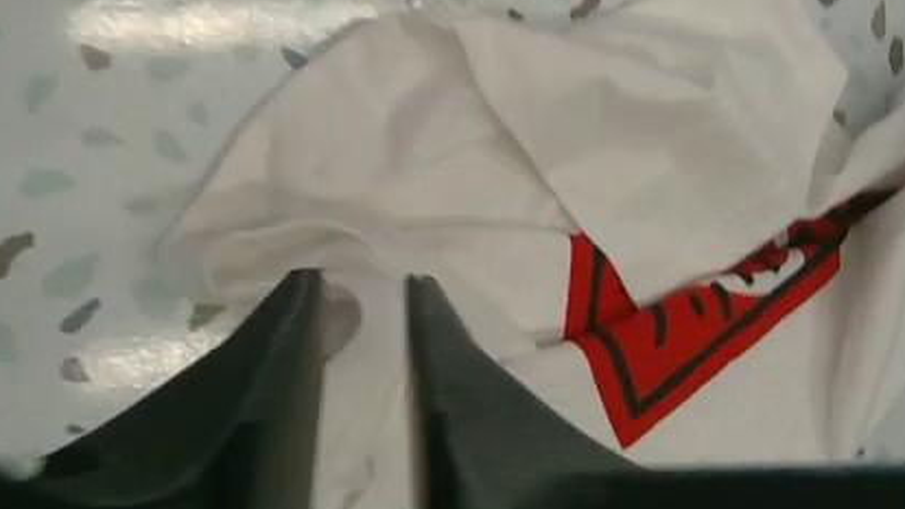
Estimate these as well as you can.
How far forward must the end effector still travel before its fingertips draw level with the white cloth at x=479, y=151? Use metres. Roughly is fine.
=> 0.16
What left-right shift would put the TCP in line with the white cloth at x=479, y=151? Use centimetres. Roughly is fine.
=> right by 4
